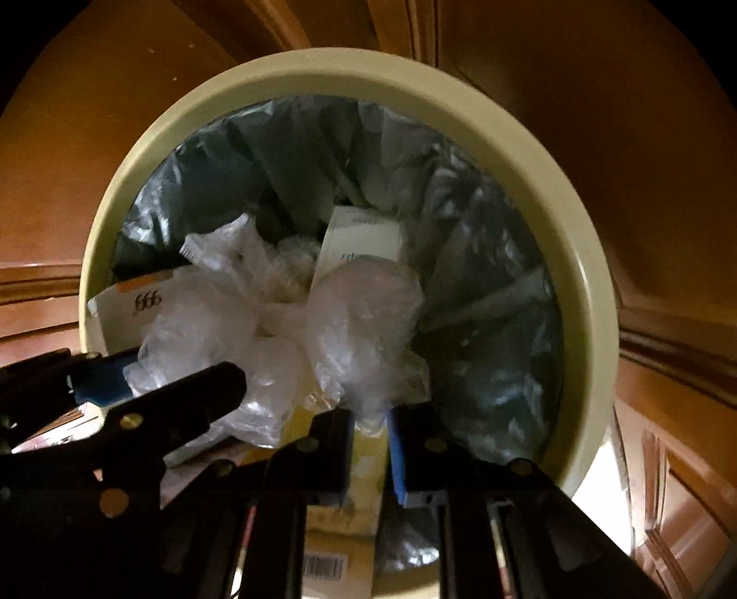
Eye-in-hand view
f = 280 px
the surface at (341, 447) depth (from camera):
8.3 cm.
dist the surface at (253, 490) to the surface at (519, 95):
22.7 cm.
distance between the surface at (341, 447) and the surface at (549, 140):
19.3 cm.
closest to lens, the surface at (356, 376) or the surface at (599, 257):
The surface at (599, 257).
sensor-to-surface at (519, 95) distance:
11.3 cm.
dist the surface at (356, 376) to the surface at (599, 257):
9.1 cm.
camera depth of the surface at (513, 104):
12.4 cm.
